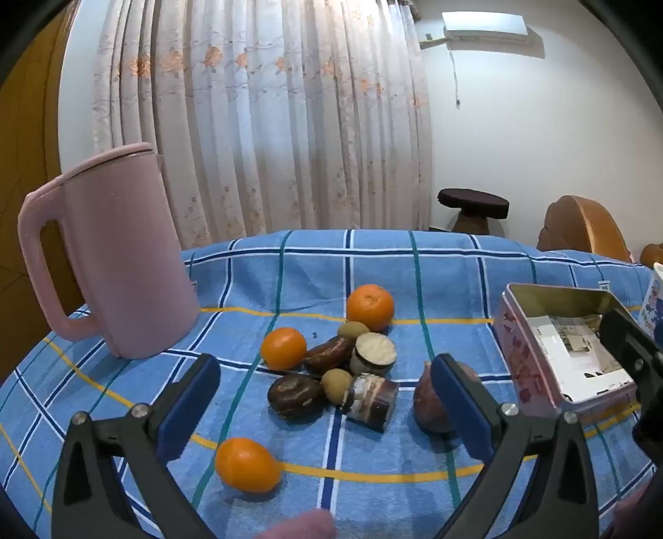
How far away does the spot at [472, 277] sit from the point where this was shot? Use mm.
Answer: 249 mm or so.
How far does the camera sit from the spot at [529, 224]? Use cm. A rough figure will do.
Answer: The depth is 175 cm.
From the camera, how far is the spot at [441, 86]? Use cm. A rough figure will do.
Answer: I'd say 164 cm.
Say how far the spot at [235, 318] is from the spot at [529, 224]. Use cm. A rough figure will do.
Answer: Roughly 258 cm.
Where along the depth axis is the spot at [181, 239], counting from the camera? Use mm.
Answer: Approximately 801 mm.
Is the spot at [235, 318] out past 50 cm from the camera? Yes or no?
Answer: No
